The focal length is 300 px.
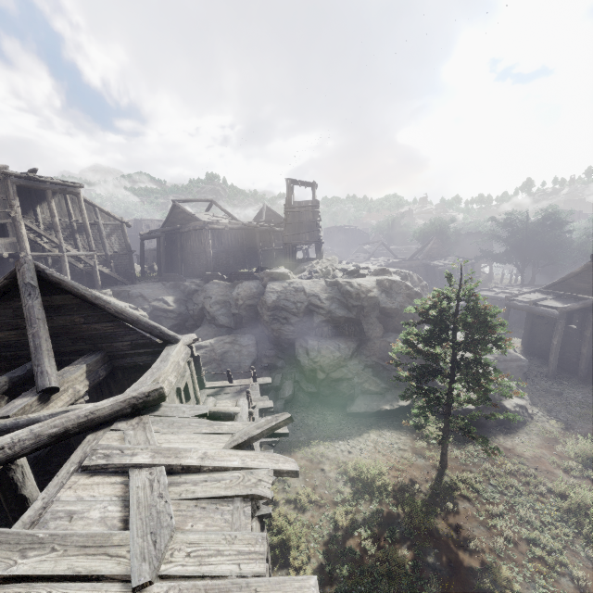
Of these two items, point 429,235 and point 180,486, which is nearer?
point 180,486

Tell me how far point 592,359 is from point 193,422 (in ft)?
80.2

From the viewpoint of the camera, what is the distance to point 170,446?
5.19 metres

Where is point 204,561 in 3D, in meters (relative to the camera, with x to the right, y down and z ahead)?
(-1.04, 3.00, 3.35)

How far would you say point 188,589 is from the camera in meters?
3.07

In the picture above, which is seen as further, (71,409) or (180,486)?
(71,409)

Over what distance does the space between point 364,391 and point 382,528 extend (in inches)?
282

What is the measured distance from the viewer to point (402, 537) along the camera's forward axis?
930cm

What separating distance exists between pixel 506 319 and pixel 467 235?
39.8 m

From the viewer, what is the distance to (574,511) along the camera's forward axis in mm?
9828

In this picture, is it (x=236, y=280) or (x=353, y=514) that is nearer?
(x=353, y=514)

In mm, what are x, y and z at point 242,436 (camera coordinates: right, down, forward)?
(-998, 2584, 5457)

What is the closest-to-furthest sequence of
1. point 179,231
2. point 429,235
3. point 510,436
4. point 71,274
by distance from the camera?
point 510,436
point 71,274
point 179,231
point 429,235

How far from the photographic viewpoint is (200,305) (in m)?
25.5

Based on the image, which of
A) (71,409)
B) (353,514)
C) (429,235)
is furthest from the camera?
(429,235)

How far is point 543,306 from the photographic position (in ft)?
72.7

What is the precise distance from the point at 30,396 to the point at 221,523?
6.23 meters

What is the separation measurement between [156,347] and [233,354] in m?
8.61

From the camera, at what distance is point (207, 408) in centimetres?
648

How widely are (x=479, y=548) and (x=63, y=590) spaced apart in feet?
35.8

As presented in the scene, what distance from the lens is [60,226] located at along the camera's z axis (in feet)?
81.4

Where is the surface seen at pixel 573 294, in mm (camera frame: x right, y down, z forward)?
(18715, -157, 20062)

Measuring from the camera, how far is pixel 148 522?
3.65 metres
